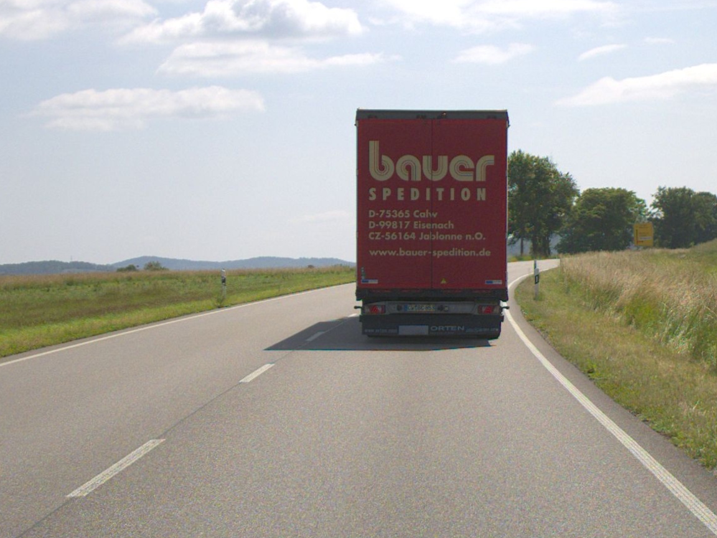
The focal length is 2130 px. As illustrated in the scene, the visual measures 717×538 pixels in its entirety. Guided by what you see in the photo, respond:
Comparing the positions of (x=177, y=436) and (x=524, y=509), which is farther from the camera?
(x=177, y=436)

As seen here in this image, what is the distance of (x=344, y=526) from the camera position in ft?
39.3

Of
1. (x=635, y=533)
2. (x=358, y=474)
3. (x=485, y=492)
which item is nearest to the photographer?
(x=635, y=533)

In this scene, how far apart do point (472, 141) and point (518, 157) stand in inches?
31.3

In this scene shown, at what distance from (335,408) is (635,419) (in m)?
3.02

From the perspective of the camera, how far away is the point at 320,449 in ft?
54.4

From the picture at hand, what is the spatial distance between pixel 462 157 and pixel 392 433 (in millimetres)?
17415

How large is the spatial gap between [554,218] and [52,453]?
19.4 metres

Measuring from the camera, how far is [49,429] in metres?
18.5

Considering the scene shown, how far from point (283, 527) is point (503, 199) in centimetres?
2346

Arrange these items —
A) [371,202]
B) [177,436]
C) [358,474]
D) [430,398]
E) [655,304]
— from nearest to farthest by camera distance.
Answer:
1. [358,474]
2. [177,436]
3. [430,398]
4. [371,202]
5. [655,304]

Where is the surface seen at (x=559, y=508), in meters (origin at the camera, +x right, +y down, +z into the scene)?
(1.21, 1.43, 12.77)

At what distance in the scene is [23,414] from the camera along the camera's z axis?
65.8 feet

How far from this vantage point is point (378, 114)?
35.0 m

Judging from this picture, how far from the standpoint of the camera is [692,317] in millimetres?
37179

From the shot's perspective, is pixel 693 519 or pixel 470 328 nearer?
pixel 693 519

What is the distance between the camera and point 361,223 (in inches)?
1396

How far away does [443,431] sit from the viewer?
60.1 feet

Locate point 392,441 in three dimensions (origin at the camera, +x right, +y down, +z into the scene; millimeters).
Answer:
(274, 1393, 17300)

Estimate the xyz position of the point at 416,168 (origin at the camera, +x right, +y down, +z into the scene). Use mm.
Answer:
(956, -1637, 34991)

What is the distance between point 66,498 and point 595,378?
13662 mm

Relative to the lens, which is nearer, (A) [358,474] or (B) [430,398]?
(A) [358,474]

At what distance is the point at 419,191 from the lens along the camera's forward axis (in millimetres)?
35000
